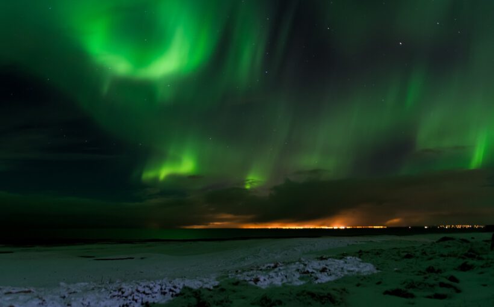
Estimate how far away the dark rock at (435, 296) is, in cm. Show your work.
Edges: (426, 295), (447, 297)
Physical size ≈ 37.1 cm
Size in the image = √((447 − 426)² + (297 − 295)²) = 21 px
Focal length ≈ 340 px
Distance from the camera = focal length × physical size / size in the image = 340 × 37.1 / 21 = 600.7 cm
